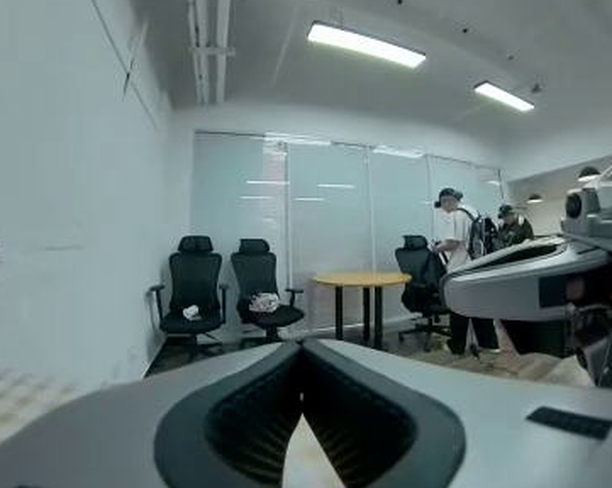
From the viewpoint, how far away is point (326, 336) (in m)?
2.930

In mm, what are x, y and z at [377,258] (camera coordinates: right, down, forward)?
(932, 196, 3313)

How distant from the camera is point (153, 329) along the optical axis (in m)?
2.075

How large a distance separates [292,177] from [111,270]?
2177 millimetres

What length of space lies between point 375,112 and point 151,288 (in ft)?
11.438

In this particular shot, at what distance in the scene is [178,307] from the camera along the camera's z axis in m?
2.295

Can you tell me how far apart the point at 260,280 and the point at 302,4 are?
286.8 cm

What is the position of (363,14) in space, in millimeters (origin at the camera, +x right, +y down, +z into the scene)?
(639, -2383, 2053)

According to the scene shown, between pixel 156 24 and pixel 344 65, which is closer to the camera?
pixel 156 24

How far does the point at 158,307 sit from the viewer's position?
2.053m

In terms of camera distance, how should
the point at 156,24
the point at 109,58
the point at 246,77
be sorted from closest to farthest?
the point at 109,58
the point at 156,24
the point at 246,77

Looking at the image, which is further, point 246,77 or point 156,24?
point 246,77

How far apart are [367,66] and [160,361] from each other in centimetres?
434.0

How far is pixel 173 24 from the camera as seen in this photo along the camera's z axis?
1.797 m

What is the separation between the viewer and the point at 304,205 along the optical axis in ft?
9.842

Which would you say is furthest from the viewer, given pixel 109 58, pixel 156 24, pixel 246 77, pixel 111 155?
pixel 246 77

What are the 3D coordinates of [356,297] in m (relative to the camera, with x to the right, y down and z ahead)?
(0.614, 0.649, 3.062)

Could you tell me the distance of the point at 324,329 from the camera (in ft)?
9.982

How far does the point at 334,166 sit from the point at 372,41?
1.537 meters

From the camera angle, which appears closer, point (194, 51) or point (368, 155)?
point (194, 51)

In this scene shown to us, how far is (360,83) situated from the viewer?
124.80 inches

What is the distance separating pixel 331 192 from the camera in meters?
3.113

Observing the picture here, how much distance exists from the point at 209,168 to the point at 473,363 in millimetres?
3202
